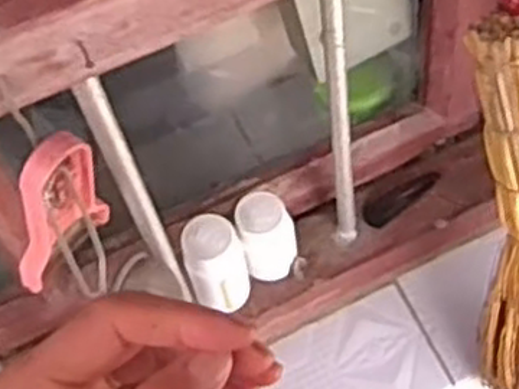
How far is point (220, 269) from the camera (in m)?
0.61
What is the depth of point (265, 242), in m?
0.63
